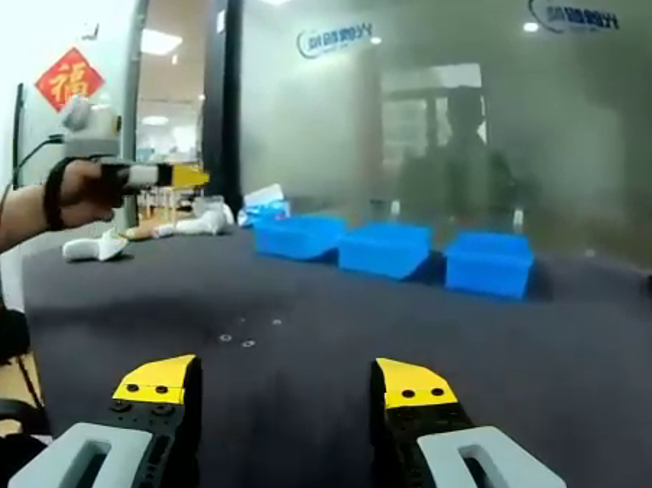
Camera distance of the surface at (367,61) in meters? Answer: The depth is 0.659 m.
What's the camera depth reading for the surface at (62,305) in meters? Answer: 0.264 m or so.
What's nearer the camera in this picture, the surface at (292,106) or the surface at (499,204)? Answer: I'd say the surface at (499,204).
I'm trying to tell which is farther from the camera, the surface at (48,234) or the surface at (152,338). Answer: The surface at (48,234).
